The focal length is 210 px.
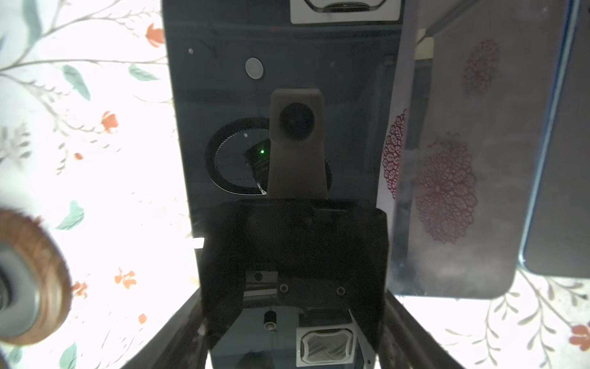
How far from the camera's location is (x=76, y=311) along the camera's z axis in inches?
5.77

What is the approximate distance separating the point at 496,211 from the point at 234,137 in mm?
142

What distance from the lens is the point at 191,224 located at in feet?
0.420

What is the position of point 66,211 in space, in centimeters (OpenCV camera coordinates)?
(-14.8, 1.9, 13.5)

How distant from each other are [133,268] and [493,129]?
0.221 meters

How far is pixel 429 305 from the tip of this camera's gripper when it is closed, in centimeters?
8.8

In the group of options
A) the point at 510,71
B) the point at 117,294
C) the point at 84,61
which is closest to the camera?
the point at 510,71

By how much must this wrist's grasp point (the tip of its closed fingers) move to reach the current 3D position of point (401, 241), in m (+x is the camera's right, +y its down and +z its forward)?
(0.061, -0.019, 0.020)

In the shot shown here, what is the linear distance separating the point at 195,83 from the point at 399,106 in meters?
0.110

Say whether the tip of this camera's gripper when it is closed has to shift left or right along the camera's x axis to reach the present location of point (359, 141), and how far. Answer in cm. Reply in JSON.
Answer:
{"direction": "right", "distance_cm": 3.5}

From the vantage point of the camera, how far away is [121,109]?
4.76 inches

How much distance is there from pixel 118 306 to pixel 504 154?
0.808ft

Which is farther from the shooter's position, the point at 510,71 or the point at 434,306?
the point at 434,306

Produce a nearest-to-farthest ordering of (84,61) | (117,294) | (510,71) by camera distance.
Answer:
1. (510,71)
2. (84,61)
3. (117,294)

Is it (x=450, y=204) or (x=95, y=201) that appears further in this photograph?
(x=95, y=201)

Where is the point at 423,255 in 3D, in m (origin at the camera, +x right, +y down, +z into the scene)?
(0.074, 0.039, 0.116)

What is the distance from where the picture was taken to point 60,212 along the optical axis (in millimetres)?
135

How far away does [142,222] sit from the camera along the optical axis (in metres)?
0.131

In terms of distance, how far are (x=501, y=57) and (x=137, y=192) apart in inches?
8.03

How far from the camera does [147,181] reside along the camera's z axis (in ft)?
0.415

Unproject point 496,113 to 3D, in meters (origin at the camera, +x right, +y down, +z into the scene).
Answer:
(0.097, -0.030, 0.098)

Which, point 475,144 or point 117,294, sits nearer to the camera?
point 475,144

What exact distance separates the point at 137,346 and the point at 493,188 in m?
0.241

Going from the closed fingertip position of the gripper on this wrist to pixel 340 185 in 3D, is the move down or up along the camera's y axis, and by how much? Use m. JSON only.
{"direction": "up", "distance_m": 0.048}

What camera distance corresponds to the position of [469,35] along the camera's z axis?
0.096 metres

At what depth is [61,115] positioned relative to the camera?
4.92 inches

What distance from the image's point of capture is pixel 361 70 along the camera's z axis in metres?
0.104
